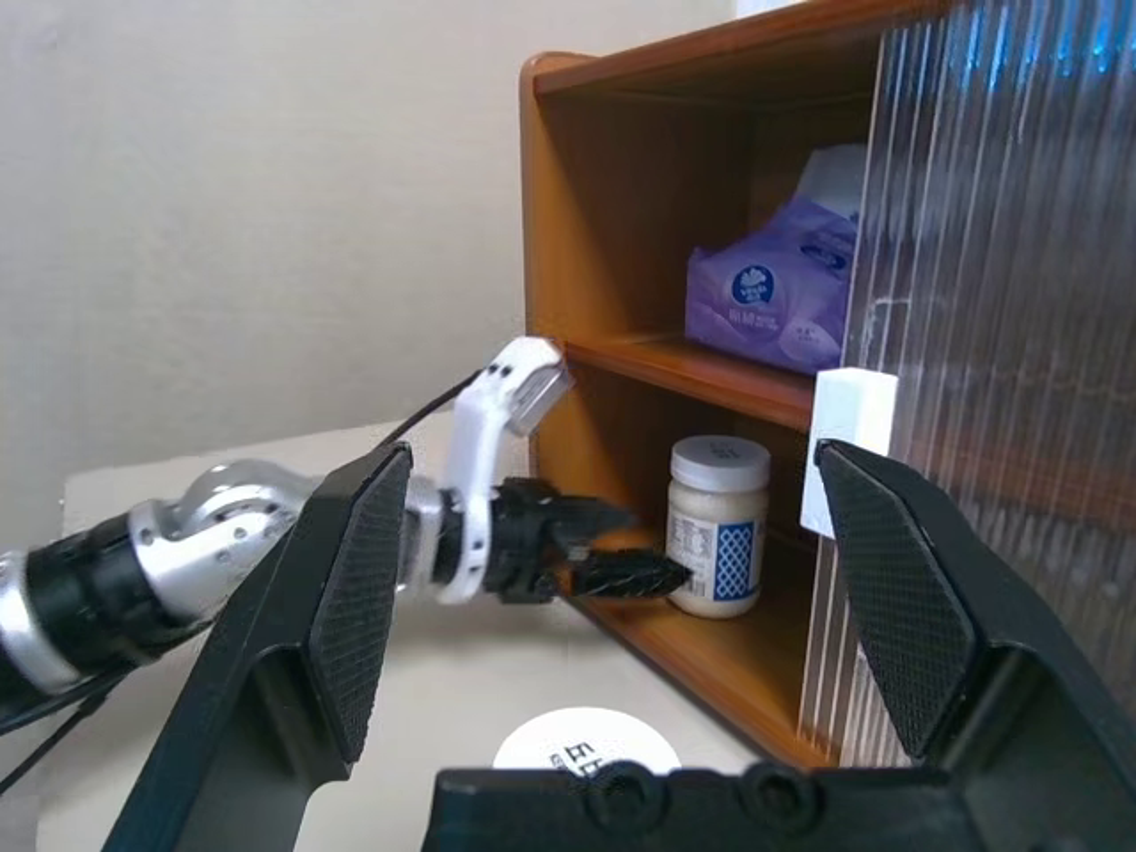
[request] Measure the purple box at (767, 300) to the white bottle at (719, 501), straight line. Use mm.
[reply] About 105 millimeters apart.
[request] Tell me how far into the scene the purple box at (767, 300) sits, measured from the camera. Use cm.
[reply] 32.8 centimeters or so.
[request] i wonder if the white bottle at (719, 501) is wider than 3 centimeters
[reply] yes
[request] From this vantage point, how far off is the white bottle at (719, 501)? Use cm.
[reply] Roughly 36.3 centimeters from the viewpoint.
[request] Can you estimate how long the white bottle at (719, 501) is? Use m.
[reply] Around 0.098 meters, longest side.
